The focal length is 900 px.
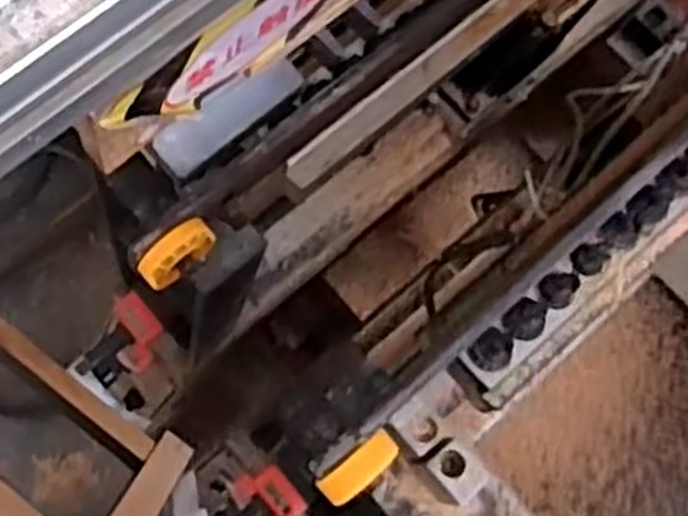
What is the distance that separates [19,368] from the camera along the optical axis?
27.04 inches

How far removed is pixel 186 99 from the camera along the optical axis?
0.415 meters

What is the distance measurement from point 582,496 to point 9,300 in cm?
100.4

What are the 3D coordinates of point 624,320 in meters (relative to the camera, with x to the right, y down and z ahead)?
(0.472, 0.100, 1.685)

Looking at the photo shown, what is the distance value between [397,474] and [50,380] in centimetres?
28.0

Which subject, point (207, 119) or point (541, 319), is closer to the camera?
point (207, 119)

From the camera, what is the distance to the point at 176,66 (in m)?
0.374

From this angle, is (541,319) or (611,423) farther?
(611,423)

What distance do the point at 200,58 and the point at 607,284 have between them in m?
0.415

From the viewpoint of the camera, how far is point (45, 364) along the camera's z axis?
69.6 centimetres

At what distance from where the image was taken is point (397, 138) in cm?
106.4

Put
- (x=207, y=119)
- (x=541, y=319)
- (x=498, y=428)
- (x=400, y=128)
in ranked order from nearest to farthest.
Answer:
1. (x=207, y=119)
2. (x=541, y=319)
3. (x=400, y=128)
4. (x=498, y=428)

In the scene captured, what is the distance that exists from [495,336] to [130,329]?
1.338 feet

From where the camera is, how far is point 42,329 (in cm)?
153.7

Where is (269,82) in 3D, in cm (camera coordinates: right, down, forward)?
(-4.5, -10.8, 54.7)

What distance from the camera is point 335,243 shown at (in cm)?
105.9

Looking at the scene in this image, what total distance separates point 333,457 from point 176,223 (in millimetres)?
155

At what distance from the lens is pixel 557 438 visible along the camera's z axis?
161.0 cm

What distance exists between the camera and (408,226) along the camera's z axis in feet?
5.375

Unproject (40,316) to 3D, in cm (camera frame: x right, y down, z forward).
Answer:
(-52.9, 10.4, 153.4)

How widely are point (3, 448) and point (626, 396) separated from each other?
104.3 cm

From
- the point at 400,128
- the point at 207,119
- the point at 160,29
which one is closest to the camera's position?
the point at 160,29

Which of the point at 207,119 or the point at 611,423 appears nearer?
the point at 207,119
